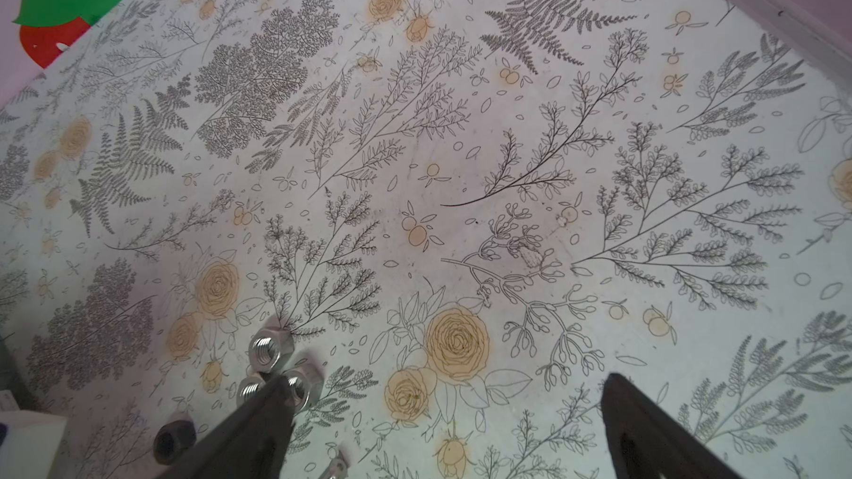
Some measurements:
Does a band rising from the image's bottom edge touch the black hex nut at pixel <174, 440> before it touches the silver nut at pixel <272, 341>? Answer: Yes
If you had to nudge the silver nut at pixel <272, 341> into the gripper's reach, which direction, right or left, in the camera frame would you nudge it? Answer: Right
